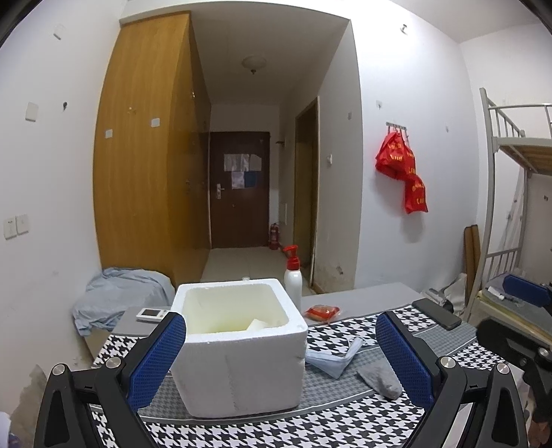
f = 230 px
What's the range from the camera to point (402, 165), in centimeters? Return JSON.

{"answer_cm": 134.8}

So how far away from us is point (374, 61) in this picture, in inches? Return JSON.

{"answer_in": 52.2}

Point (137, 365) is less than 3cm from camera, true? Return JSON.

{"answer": false}

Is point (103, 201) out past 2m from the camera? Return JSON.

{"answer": false}

